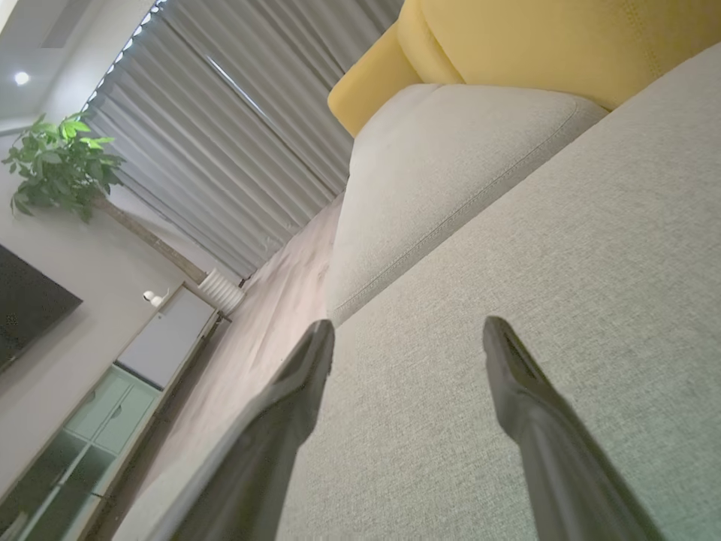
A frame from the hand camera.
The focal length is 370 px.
Need the farther of the surface at (291,101) and the surface at (188,403) from the camera.
=> The surface at (291,101)
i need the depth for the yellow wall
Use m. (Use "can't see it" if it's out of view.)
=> can't see it
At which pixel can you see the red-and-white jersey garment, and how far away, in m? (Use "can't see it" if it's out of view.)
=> can't see it
Is a plant in the frame? Write 1 for yes and 0 for no.
=> 1
